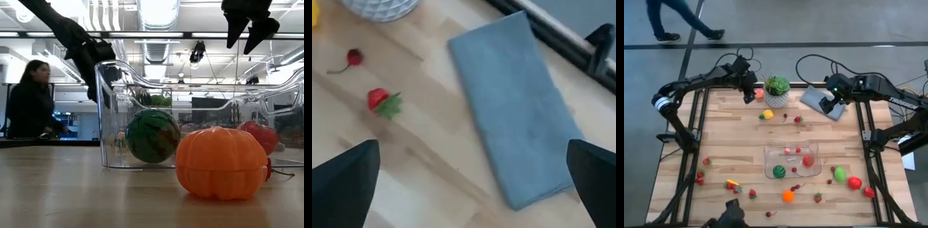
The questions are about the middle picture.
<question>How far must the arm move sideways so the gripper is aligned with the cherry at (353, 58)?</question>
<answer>0.146 meters to the left</answer>
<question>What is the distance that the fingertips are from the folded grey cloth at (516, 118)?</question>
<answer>0.268 meters</answer>
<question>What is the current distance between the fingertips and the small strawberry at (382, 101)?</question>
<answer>0.254 meters</answer>
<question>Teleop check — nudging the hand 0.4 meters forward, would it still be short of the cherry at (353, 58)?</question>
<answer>no</answer>
